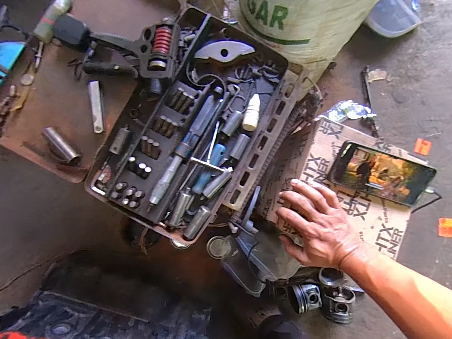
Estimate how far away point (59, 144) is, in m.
0.36
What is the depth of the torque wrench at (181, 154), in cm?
36.3
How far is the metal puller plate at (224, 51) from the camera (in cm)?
38.8
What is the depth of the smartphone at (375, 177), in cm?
39.5
